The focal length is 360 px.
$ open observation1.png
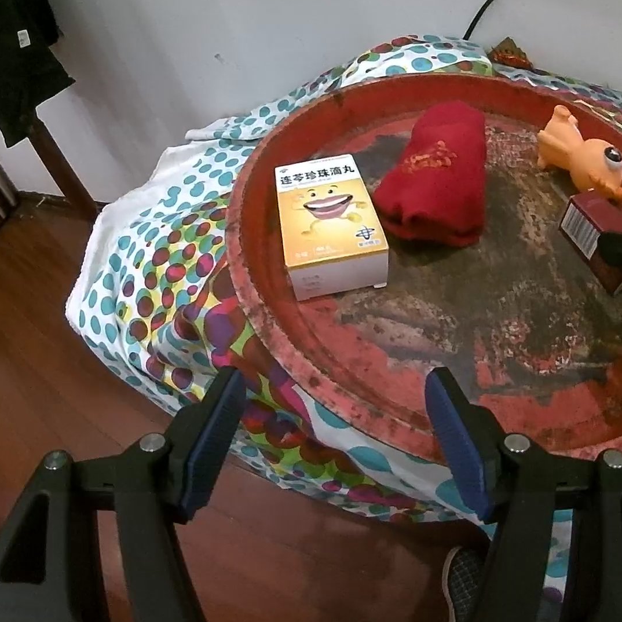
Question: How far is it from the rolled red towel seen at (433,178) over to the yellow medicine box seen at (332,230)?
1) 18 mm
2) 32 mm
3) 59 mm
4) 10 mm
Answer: 3

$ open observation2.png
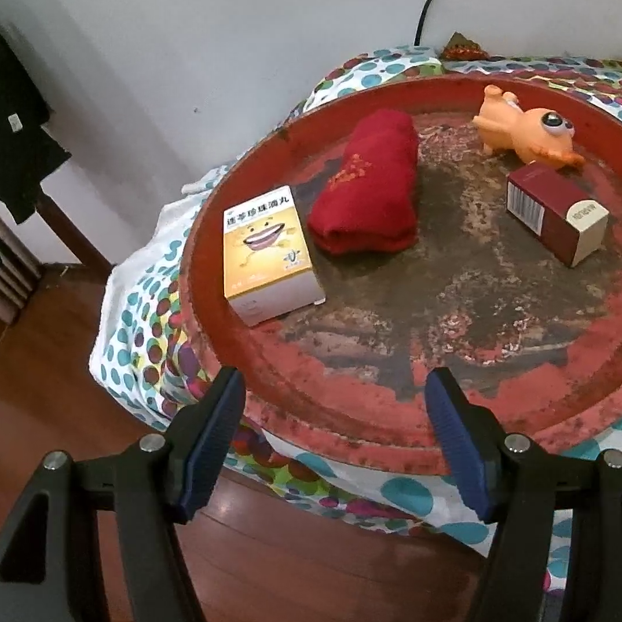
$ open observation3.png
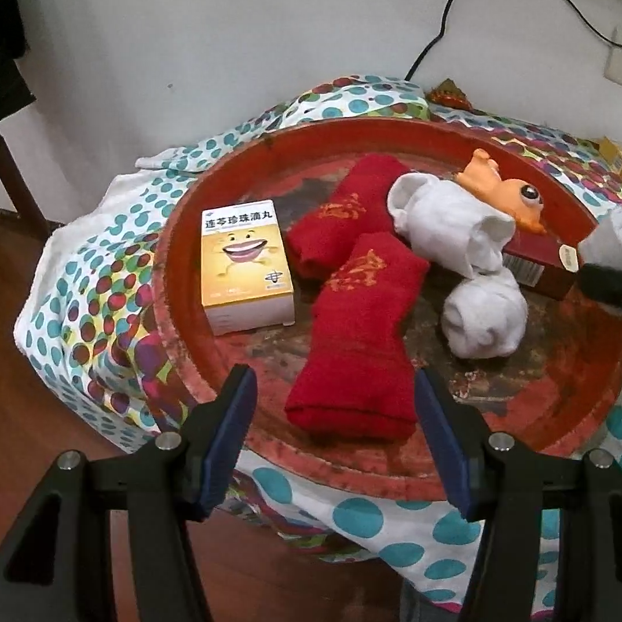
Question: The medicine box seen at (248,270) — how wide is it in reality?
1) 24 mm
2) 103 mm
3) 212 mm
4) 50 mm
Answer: 4

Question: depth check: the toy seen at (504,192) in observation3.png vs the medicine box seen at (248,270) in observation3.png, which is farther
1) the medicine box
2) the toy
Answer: 2

